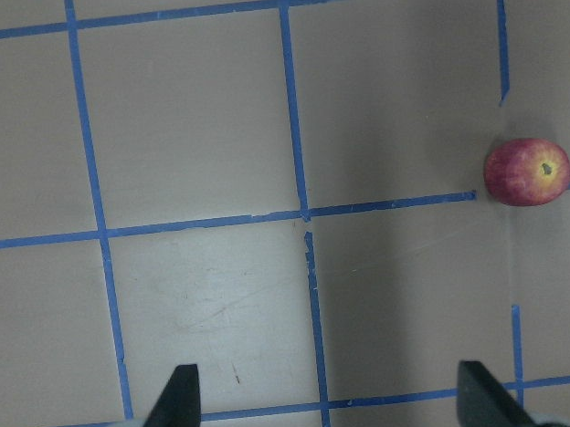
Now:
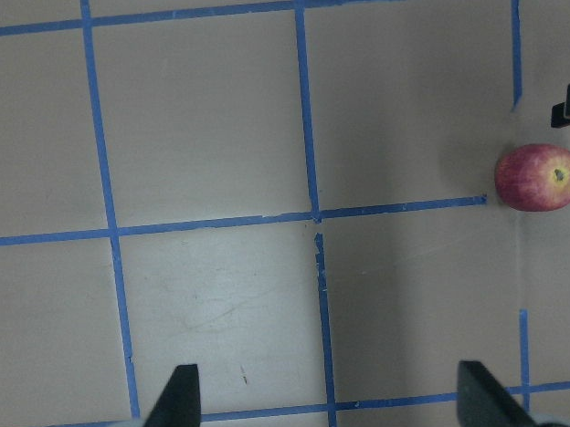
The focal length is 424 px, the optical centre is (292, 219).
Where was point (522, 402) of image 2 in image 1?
[517, 399]
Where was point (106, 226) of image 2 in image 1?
[95, 228]
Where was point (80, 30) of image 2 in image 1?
[65, 33]
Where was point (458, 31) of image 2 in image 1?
[444, 26]
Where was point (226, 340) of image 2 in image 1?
[218, 340]
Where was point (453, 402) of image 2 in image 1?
[448, 400]
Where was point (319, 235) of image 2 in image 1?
[308, 234]
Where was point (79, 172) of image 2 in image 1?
[68, 175]
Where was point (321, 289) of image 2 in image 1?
[312, 288]
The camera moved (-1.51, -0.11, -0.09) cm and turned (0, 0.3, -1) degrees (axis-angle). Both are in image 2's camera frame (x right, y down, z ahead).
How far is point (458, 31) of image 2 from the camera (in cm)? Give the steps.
Same point in image 1: (444, 26)
Lens distortion: small
Without the rotation = (444, 26) rotated by (0, -0.3, 1) degrees = (445, 29)
Shift in x = 445 − 458 = -13 px
Pixels from centre = 445 − 292 = 153 px
Depth = (focal length × move right − pixels from centre × move ahead) ÷ shift = (424 × (-1.51) − 153 × (-0.09)) ÷ (-13) = (-640.24 − (-13.77)) ÷ (-13) = -626.47 ÷ (-13) = 48.2 cm
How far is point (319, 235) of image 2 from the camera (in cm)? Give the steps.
Same point in image 1: (308, 234)
Lens distortion: small
Without the rotation = (308, 234) rotated by (0, -0.3, 1) degrees = (306, 234)
Shift in x = 306 − 319 = -13 px
Pixels from centre = 306 − 292 = 14 px
Depth = (focal length × move right − pixels from centre × move ahead) ÷ shift = (424 × (-1.51) − 14 × (-0.09)) ÷ (-13) = (-640.24 − (-1.26)) ÷ (-13) = -638.98 ÷ (-13) = 49.2 cm
